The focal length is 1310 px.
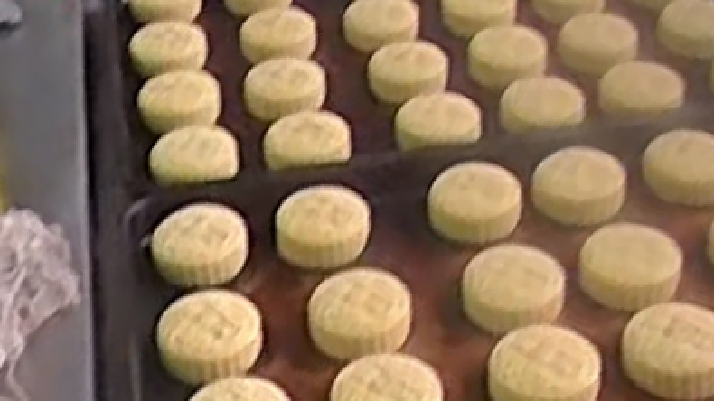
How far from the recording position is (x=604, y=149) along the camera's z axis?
1058mm

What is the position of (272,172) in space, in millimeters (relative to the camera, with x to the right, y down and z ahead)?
(-67, -22, 1029)

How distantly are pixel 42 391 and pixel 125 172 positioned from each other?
24.2cm

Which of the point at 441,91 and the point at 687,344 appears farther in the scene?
the point at 441,91

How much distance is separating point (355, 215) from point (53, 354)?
248mm

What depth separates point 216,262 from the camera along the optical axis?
3.085 ft

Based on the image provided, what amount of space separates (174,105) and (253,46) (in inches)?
5.70

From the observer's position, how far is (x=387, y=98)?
111.4 cm

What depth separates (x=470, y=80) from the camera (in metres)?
1.130

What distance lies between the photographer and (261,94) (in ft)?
3.694

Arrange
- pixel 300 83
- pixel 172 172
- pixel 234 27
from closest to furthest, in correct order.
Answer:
pixel 172 172 < pixel 300 83 < pixel 234 27

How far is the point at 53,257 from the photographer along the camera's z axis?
880 mm

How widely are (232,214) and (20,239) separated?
0.163 m

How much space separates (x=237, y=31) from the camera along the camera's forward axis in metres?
1.211

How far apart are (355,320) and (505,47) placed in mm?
395

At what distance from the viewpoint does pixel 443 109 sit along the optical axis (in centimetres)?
107.7

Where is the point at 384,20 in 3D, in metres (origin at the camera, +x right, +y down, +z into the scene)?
(0.025, -0.166, 1.206)

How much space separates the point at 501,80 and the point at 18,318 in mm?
495

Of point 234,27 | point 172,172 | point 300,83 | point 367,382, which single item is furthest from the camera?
point 234,27

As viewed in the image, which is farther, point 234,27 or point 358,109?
point 234,27

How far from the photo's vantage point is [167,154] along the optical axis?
1022 millimetres

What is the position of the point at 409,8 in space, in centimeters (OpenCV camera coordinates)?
(4.8, -17.8, 120.8)

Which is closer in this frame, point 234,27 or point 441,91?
point 441,91
